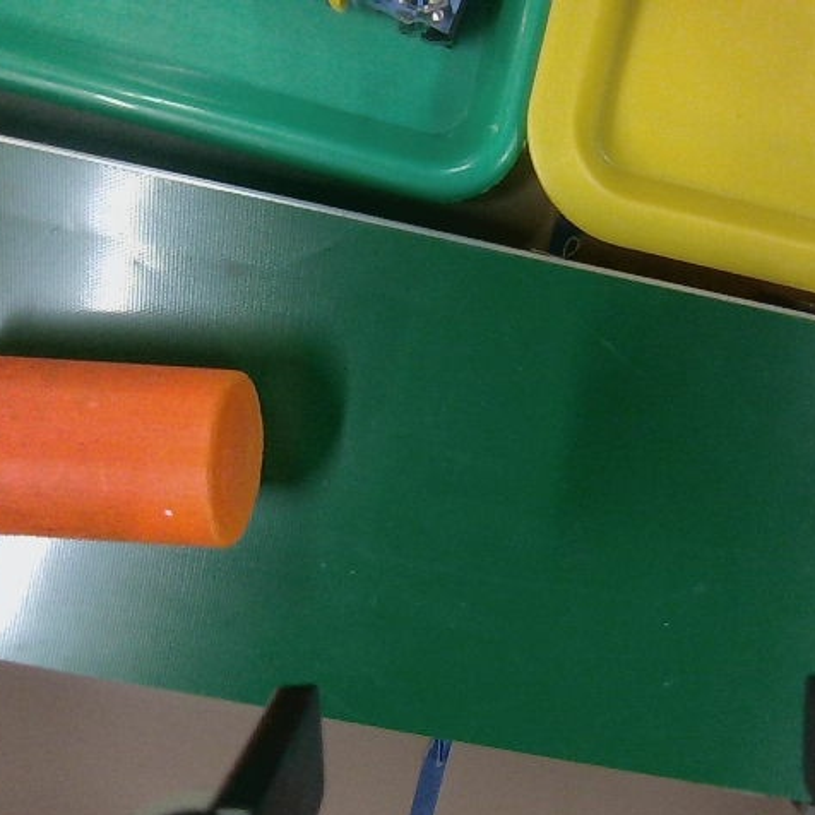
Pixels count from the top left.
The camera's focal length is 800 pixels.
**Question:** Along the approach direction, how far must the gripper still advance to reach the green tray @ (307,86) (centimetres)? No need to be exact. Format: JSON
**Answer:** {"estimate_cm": 12}

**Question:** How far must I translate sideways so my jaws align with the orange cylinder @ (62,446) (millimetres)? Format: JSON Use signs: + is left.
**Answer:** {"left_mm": 110}

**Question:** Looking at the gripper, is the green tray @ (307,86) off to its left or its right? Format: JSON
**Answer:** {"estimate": "left"}

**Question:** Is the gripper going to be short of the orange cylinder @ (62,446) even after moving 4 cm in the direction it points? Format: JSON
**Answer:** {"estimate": false}

